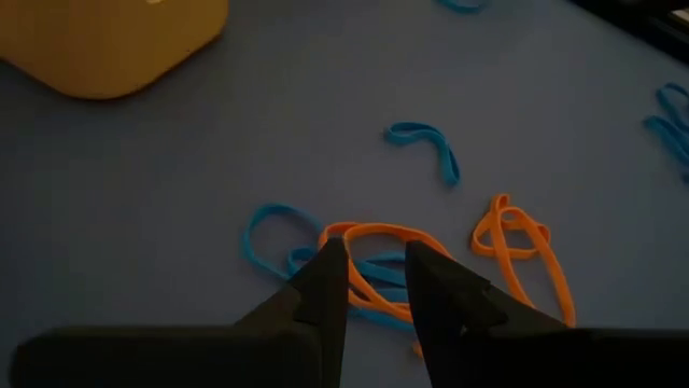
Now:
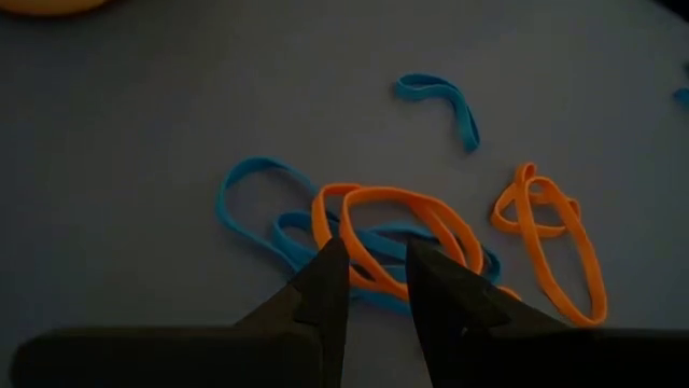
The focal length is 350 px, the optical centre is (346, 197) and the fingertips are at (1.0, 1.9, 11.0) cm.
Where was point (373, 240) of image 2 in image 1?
[368, 268]
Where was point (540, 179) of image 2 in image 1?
[513, 209]
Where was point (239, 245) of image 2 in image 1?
[261, 277]
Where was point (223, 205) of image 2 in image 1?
[247, 244]
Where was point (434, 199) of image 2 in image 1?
[420, 232]
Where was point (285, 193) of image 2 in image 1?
[296, 232]
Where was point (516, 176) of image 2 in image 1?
[491, 206]
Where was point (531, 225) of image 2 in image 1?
[503, 249]
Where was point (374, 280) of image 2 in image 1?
[369, 300]
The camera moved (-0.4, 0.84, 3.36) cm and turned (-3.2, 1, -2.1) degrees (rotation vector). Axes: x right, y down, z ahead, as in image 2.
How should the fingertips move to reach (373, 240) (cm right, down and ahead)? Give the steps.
Same point in image 1: (368, 268)
Lens distortion: small
With the camera's turn undone = (368, 268) rotated by (3.2, -1, 2.1) degrees = (359, 248)
Shift in x = 359 − 373 = -14 px
Pixels from centre = 359 − 346 = 13 px
Depth = (focal length × move right − pixels from centre × move ahead) / shift = (350 × (-0.4) − 13 × 3.36) / (-14) = (-140 − 43.68) / (-14) = -183.68 / (-14) = 13.1 cm
Right of the camera = (x − centre x) × depth / focal length = (373 − 346) × 13.1 / 350 = 1.0 cm
Down from the camera = (y − centre y) × depth / focal length = (240 − 197) × 13.1 / 350 = 1.6 cm
Offset = (right, down, depth) − fingertips = (1.0, 1.6, 13.1) − (1.0, 1.9, 11.0) = (0.0, -0.3, 2.1) cm
Would the fingertips close on that exact spot? no
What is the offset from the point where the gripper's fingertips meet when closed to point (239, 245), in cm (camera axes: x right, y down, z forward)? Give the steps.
Same point in image 1: (261, 277)
Lens distortion: small
With the camera's turn undone = (261, 277) rotated by (3.2, -1, 2.1) degrees = (253, 254)
Shift in x = 253 − 239 = 14 px
Pixels from centre = 253 − 346 = -93 px
Depth = (focal length × move right − pixels from centre × move ahead) / shift = (350 × (-0.4) − (-93) × 3.36) / 14 = (-140 − (-312.48)) / 14 = 172.48 / 14 = 12.3 cm
Right of the camera = (x − centre x) × depth / focal length = (239 − 346) × 12.3 / 350 = -3.8 cm
Down from the camera = (y − centre y) × depth / focal length = (245 − 197) × 12.3 / 350 = 1.7 cm
Offset = (right, down, depth) − fingertips = (-3.8, 1.7, 12.3) − (1.0, 1.9, 11.0) = (-4.8, -0.2, 1.3) cm
Would the fingertips close on that exact spot? maybe
